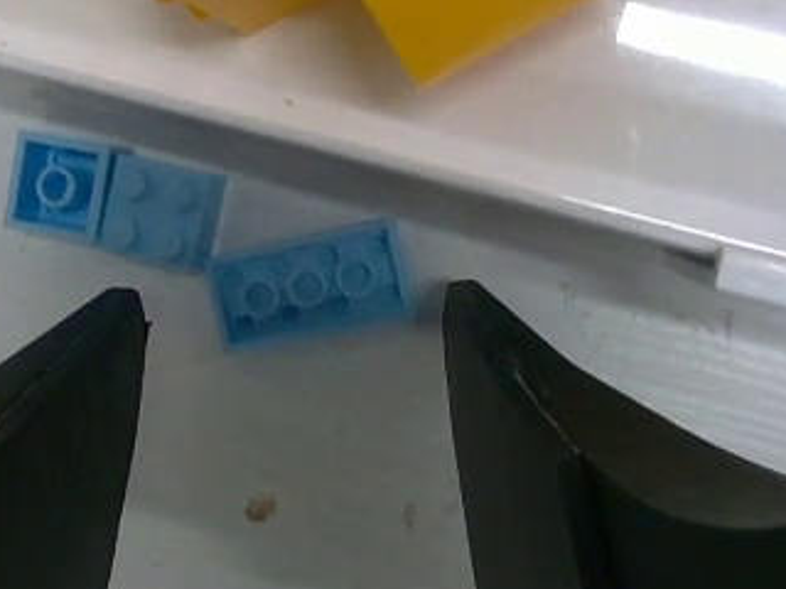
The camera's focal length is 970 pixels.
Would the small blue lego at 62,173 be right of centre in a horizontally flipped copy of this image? Yes.
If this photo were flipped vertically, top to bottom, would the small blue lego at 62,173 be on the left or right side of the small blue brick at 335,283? Left.
